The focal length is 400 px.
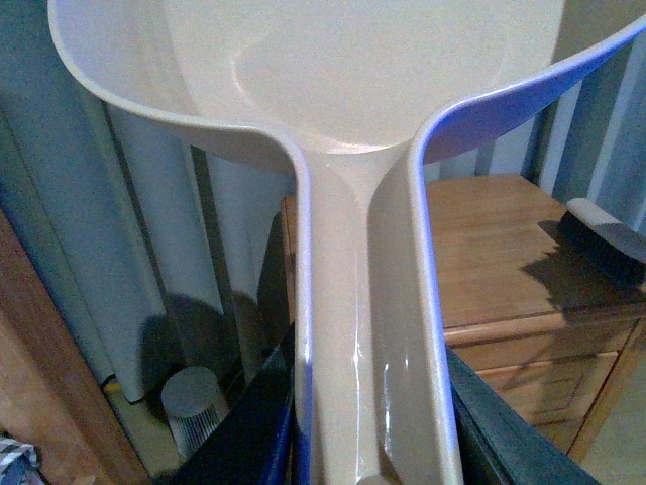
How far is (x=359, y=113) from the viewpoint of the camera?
17.5cm

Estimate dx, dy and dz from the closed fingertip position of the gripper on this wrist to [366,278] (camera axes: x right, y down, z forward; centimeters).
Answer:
(0.2, -1.4, 0.3)

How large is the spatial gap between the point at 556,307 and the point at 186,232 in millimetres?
628

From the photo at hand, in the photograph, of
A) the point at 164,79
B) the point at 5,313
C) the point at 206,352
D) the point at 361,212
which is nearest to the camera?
the point at 361,212

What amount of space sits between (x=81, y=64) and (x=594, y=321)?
57.2 cm

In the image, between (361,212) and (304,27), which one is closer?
(361,212)

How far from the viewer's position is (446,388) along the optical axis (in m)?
0.071

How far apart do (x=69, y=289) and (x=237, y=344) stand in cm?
37.3

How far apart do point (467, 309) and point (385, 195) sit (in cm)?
43.3

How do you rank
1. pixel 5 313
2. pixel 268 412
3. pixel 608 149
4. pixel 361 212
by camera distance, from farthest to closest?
pixel 608 149, pixel 5 313, pixel 361 212, pixel 268 412

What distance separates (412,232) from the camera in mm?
84

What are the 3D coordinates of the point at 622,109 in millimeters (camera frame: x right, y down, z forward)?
(540, -250, 720)

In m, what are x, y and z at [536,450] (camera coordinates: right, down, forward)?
(0.034, 0.032, 0.064)

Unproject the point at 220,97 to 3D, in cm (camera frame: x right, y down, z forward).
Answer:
(-4.7, -7.0, 18.5)

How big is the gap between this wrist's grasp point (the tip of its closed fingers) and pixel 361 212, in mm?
34

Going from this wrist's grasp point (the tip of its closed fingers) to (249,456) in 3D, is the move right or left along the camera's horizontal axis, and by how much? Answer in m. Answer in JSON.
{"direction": "left", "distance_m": 0.020}

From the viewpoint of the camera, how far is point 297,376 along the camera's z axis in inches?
3.03

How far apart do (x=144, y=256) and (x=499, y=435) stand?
0.877m

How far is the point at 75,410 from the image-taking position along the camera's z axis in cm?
40.4

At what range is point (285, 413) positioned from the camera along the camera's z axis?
0.234 ft

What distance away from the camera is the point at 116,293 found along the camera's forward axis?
832mm

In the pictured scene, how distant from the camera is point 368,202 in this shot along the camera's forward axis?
11.4cm

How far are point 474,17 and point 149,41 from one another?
146mm

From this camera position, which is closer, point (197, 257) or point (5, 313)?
point (5, 313)

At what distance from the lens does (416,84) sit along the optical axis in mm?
174

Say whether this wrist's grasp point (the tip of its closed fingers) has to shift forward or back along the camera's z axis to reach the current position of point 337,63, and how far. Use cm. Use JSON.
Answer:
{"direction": "forward", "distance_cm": 8.0}

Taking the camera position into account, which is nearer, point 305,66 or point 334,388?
point 334,388
